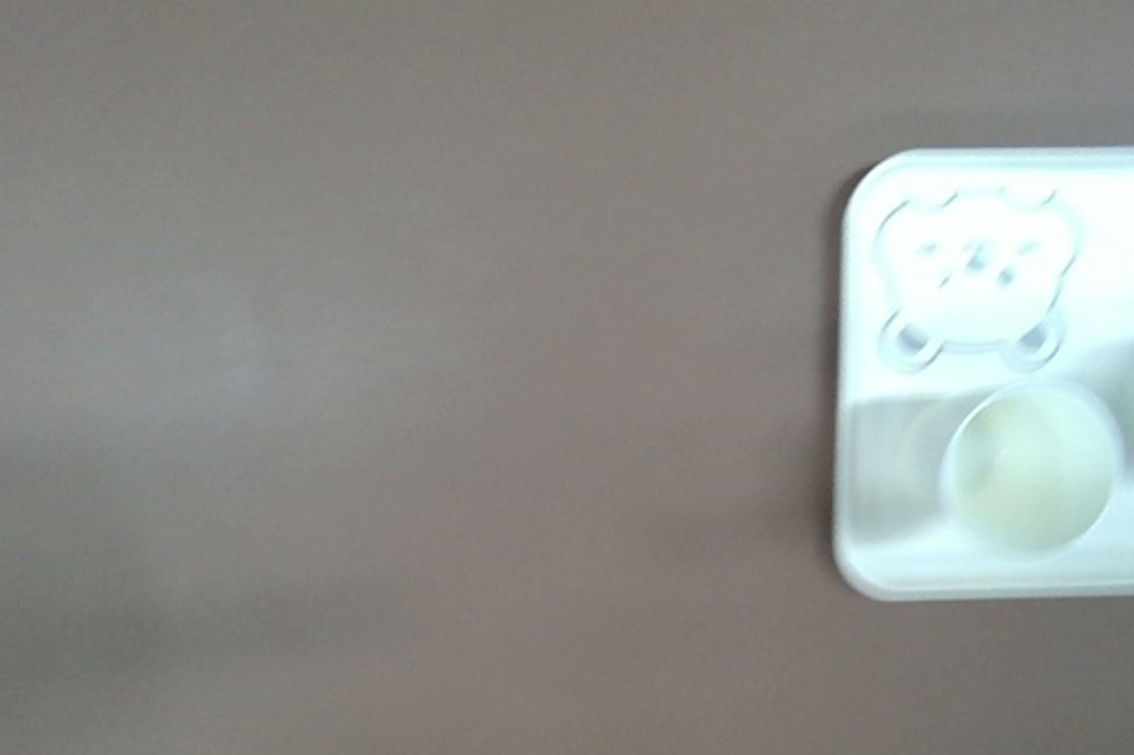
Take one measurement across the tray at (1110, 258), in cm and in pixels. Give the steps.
Real size ~ 22.5 cm
Edge pixels: (1074, 150), (1074, 593)
Apparent size = 593 - 150 = 443 px
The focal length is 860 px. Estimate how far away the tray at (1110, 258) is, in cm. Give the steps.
Depth = focal length * real size / apparent size = 860 * 22.5 / 443 = 43.7 cm
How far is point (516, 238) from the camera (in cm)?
42.3
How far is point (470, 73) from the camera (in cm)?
40.9
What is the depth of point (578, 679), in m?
0.464
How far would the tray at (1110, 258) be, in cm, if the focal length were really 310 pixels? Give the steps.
Depth = focal length * real size / apparent size = 310 * 22.5 / 443 = 15.7 cm
